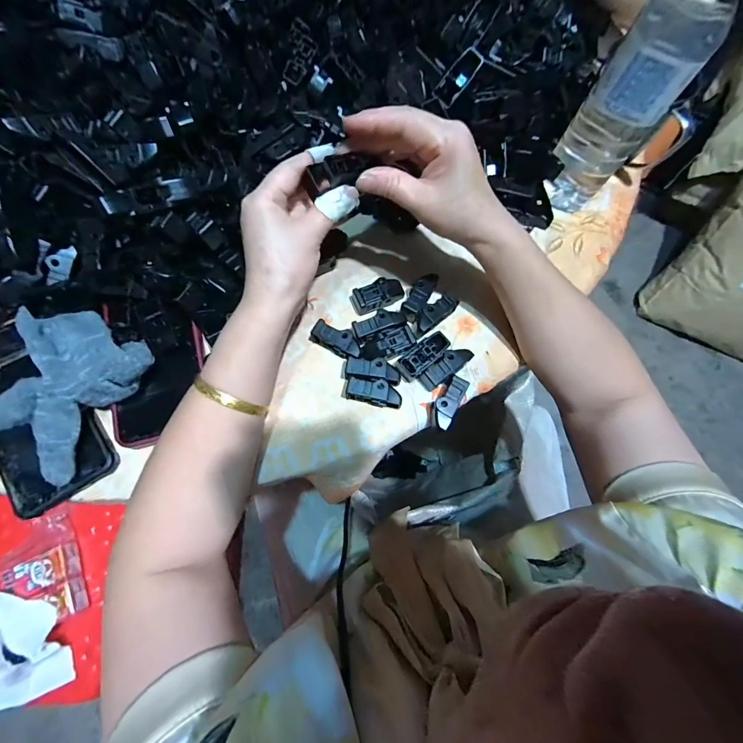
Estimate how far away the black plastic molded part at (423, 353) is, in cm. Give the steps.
Opposite edges: (401, 374), (444, 336)
True span ≈ 5.3 cm
Span in pixels = √((444 − 401)² + (374 − 336)²) = 57 px
Focal length ≈ 370 px
Depth = focal length × true span ÷ span in pixels = 370 × 5.3 ÷ 57 = 34.4 cm
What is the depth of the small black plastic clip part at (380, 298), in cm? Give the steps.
Opposite edges: (352, 305), (401, 284)
True span ≈ 5.0 cm
Span in pixels = √((401 − 352)² + (305 − 284)²) = 53 px
Depth = focal length × true span ÷ span in pixels = 370 × 5.0 ÷ 53 = 34.9 cm
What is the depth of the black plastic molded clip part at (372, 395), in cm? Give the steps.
Opposite edges: (345, 386), (401, 398)
True span ≈ 5.1 cm
Span in pixels = √((401 − 345)² + (398 − 386)²) = 57 px
Depth = focal length × true span ÷ span in pixels = 370 × 5.1 ÷ 57 = 33.1 cm
